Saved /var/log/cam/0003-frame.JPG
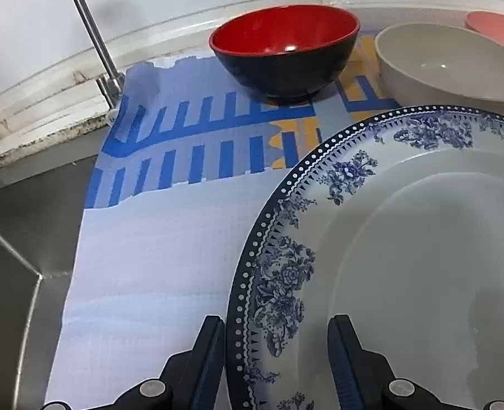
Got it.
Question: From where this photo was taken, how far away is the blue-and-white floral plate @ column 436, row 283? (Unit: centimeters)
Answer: Roughly 12.4cm.

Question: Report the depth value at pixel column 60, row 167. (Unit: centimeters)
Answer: Roughly 33.6cm.

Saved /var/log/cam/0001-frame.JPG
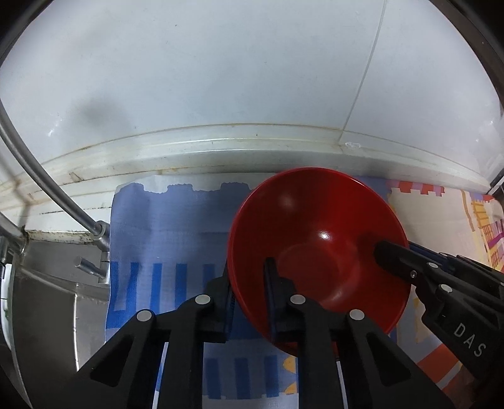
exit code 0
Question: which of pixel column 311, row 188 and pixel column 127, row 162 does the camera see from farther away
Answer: Pixel column 127, row 162.

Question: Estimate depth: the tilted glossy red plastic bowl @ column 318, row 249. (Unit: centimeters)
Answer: Roughly 15.3cm.

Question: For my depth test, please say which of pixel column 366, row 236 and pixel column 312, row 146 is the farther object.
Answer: Pixel column 312, row 146.

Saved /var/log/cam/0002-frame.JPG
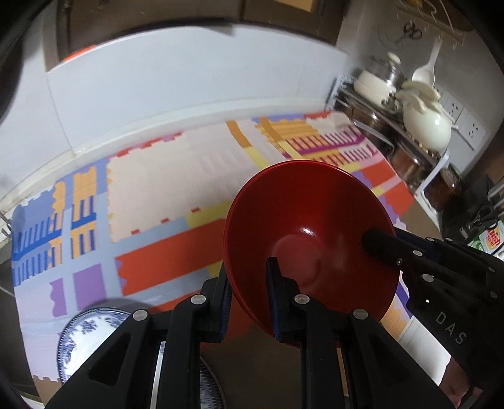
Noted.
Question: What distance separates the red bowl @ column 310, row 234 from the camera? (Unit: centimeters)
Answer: Roughly 15.9cm.

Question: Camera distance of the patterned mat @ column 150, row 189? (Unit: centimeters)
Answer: Roughly 29.7cm.

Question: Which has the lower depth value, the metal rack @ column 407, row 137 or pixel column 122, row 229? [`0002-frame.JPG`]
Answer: Pixel column 122, row 229.

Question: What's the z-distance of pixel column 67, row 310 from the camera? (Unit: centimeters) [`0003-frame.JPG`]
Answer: Roughly 19.9cm.

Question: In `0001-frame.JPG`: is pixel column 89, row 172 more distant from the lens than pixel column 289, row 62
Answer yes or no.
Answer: Yes.

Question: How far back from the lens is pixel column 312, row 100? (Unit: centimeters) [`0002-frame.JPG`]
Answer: Roughly 50.7cm.

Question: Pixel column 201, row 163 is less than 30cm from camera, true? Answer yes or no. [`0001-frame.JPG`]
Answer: Yes.

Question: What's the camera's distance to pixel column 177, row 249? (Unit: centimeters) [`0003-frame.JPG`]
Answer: Roughly 20.4cm.

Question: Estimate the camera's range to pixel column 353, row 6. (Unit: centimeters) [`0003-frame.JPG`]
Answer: Roughly 32.6cm.

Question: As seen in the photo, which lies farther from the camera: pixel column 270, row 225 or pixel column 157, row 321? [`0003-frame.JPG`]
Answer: Pixel column 157, row 321.

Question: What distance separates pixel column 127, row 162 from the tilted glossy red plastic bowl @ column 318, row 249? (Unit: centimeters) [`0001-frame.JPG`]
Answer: Roughly 20.0cm.

